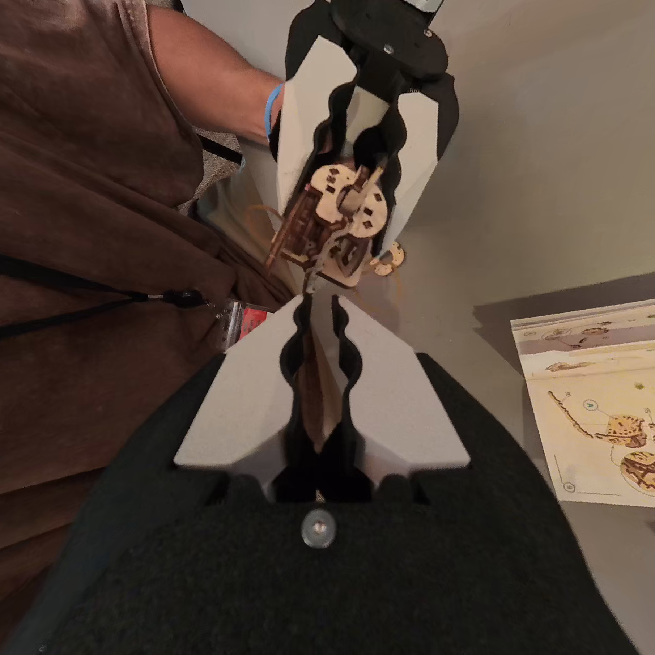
From the camera's point of view, is the surface at (5, 549) or the surface at (414, 201) farther away? I think the surface at (5, 549).
Which one is closer to the lens, the surface at (554, 166) or the surface at (413, 5), in this image? The surface at (413, 5), I think.
which is deeper the surface at (502, 443) or the surface at (641, 38) The surface at (641, 38) is the farther one.
Give the 3D distance separating the surface at (502, 443) and the surface at (413, 5). That's roughly 239 mm.
40 mm: is the surface at (406, 356) farther than that from the camera? yes
